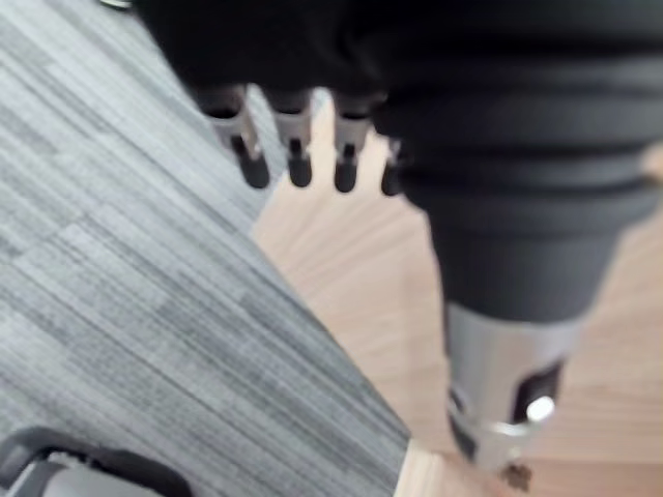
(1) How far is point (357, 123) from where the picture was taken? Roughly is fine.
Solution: 4 inches
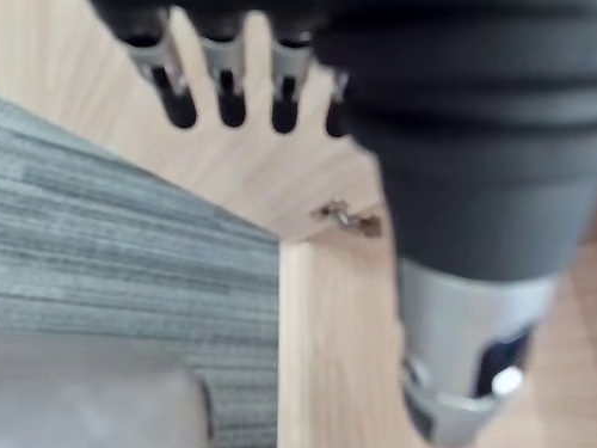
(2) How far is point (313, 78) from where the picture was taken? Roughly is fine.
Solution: 11 inches
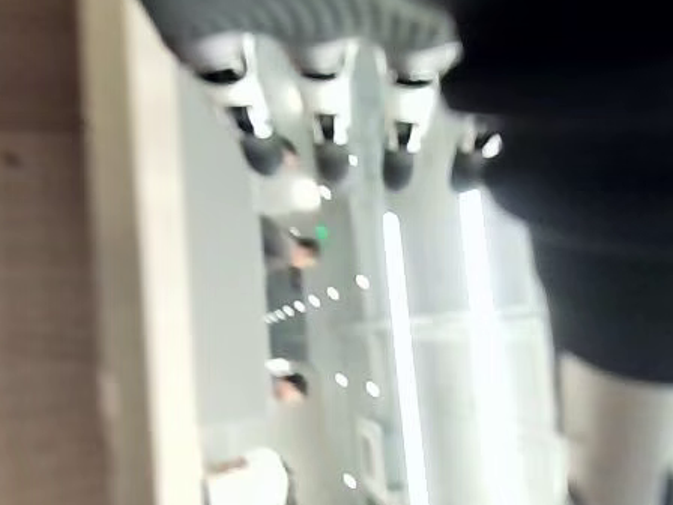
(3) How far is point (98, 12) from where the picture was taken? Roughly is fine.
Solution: 6 inches
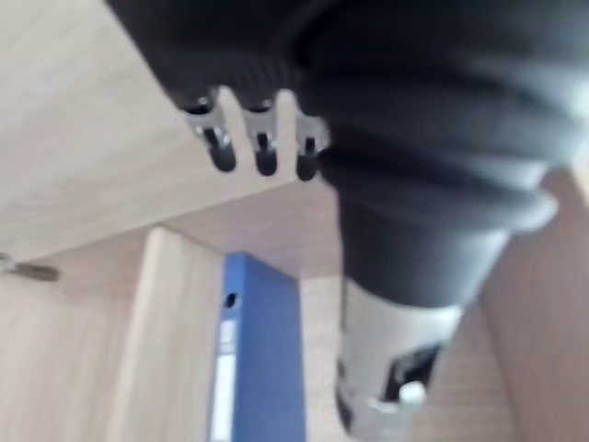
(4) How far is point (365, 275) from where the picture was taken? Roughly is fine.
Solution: 3 inches
